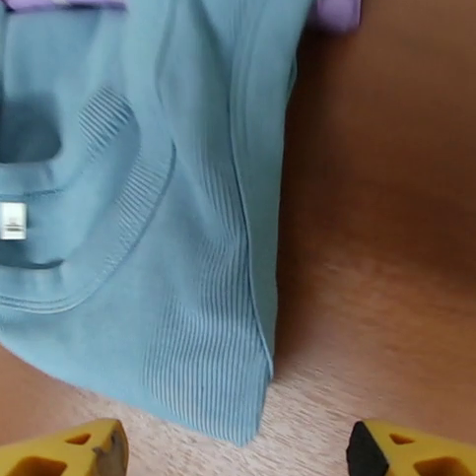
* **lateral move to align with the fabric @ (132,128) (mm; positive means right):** -45
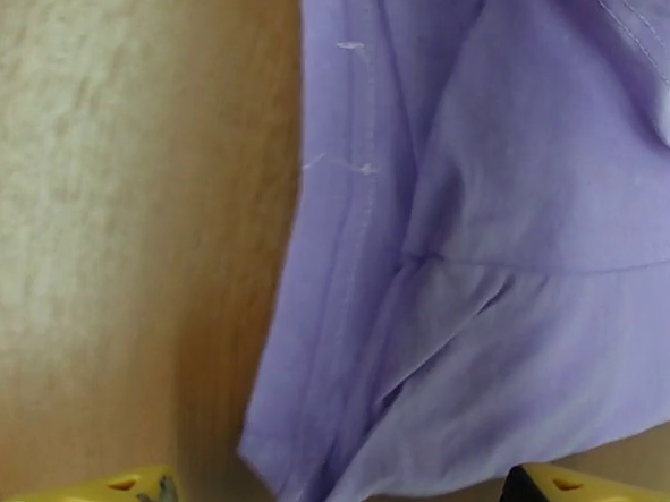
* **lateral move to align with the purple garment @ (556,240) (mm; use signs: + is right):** 60
